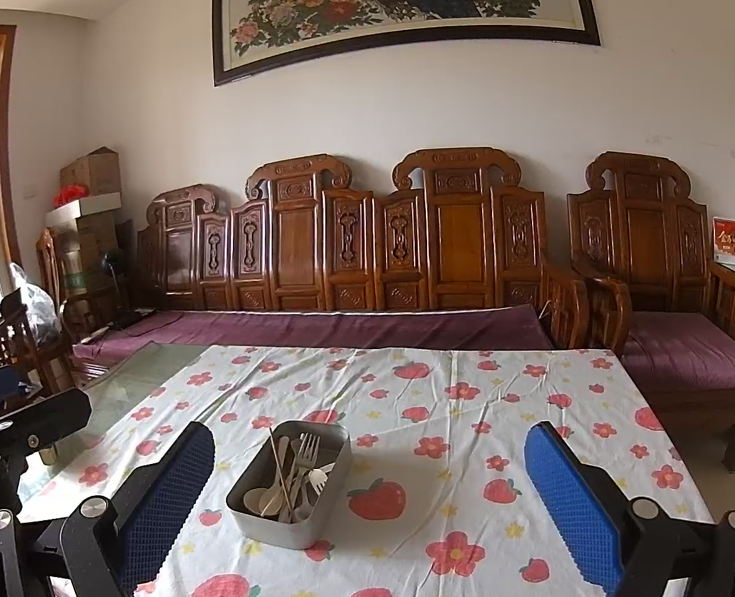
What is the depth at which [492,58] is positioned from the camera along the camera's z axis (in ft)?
4.32

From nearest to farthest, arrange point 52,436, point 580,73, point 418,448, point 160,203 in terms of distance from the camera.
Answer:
point 52,436 < point 418,448 < point 580,73 < point 160,203

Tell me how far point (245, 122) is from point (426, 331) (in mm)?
1306

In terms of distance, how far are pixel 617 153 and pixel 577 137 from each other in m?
0.19

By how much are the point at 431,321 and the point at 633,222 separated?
3.096 feet

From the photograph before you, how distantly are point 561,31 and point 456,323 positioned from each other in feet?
4.36

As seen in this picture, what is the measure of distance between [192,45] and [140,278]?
1.36m

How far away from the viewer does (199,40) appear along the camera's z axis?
5.212 feet

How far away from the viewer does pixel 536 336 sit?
1165mm

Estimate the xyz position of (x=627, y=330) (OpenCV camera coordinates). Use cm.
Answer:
(68.2, 7.3, 84.4)

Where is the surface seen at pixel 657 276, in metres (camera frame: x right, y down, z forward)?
(1.184, -0.107, 1.250)

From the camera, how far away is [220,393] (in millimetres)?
798

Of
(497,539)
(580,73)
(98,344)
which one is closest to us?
(497,539)

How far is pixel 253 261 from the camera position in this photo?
174.3 cm

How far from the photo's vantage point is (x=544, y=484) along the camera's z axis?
97mm

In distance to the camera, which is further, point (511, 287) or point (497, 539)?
point (511, 287)

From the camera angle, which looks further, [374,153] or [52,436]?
[374,153]

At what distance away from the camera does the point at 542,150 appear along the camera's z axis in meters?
1.38

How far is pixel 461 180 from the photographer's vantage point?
1467mm

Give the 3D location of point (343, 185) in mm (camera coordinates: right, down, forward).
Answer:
(-101, -484, 1595)

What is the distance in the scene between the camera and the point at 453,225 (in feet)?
4.89

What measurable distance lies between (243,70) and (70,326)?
59.99 inches

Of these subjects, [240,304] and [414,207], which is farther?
[240,304]
